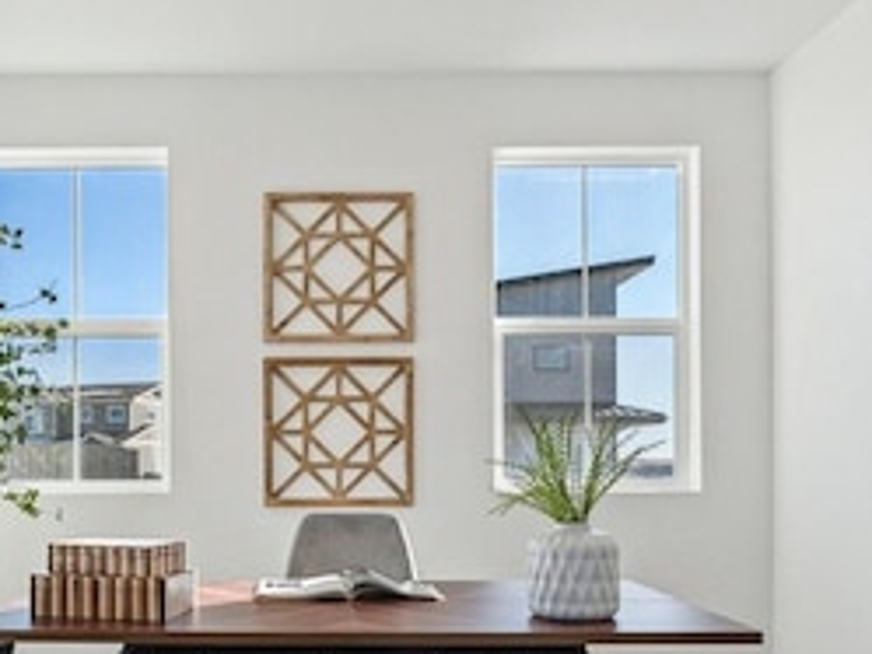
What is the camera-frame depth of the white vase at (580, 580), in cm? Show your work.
Opposite edges: (575, 524), (575, 623)
Actual span across the view ≈ 19.6 cm
Span in pixels = 623 - 524 = 99 px
Focal length ≈ 970 px
Depth = focal length × actual span / span in pixels = 970 × 19.6 / 99 = 192.0 cm
